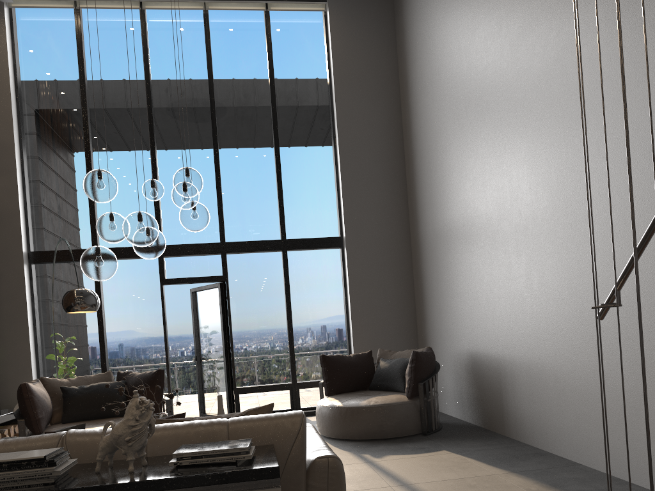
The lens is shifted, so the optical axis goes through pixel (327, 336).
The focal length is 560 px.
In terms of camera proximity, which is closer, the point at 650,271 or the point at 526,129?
the point at 650,271

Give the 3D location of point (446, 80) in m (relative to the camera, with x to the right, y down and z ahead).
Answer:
(1.34, -2.90, 6.34)

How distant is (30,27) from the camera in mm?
7584

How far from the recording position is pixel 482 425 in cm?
604

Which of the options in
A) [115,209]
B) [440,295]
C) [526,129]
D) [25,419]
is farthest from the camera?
[115,209]

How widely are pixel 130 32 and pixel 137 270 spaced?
3307 millimetres

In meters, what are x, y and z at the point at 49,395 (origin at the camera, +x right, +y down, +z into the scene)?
(-2.92, 0.62, 5.88)

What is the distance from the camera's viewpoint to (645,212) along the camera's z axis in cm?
340

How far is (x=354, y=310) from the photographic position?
7.94 m

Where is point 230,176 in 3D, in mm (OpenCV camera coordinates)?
(-1378, -2284, 7963)

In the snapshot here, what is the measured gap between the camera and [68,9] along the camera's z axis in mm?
7658

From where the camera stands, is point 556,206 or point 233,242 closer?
point 556,206

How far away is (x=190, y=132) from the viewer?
788cm

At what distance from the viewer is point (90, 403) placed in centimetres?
583

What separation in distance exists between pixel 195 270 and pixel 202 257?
0.20 meters

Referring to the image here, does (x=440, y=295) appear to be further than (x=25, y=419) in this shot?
Yes

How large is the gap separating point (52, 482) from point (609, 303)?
2100mm

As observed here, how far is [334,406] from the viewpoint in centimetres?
593

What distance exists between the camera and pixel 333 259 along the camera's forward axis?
26.8 feet

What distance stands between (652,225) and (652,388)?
193 cm

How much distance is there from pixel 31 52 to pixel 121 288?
340cm

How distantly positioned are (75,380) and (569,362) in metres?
4.98

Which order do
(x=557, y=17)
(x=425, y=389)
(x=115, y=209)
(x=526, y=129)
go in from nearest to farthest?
1. (x=557, y=17)
2. (x=526, y=129)
3. (x=425, y=389)
4. (x=115, y=209)
